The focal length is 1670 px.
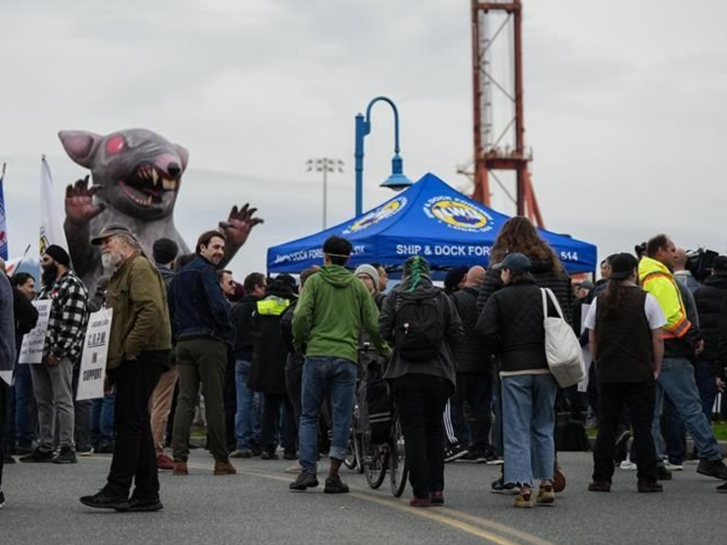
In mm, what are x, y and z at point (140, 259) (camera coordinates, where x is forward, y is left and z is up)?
(10799, 1440, 83)

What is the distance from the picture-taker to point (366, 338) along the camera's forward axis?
14287 millimetres

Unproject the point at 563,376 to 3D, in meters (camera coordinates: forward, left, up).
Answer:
(11.25, -1.34, -0.70)

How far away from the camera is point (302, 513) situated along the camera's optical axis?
10513 millimetres

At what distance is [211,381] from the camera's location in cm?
1347

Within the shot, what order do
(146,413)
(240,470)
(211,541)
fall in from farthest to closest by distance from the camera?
(240,470) > (146,413) > (211,541)

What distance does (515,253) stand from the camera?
37.7 feet

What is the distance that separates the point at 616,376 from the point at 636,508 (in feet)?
4.96

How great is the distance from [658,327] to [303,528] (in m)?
3.90

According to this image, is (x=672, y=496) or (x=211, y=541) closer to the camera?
(x=211, y=541)

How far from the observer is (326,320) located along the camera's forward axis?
1215 centimetres

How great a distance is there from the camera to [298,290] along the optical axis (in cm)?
1716

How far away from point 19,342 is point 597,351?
6.26 m

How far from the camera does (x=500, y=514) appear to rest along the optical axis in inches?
421

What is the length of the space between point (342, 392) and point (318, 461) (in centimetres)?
456

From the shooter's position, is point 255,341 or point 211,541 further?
point 255,341

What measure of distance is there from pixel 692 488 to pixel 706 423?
740 mm

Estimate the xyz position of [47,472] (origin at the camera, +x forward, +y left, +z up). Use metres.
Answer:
(14.17, 2.69, -1.70)

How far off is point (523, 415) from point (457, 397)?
200 inches

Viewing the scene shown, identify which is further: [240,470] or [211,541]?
[240,470]

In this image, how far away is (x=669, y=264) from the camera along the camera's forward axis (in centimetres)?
1346

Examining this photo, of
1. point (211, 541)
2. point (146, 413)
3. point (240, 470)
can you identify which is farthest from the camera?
point (240, 470)

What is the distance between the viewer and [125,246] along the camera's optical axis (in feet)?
35.5
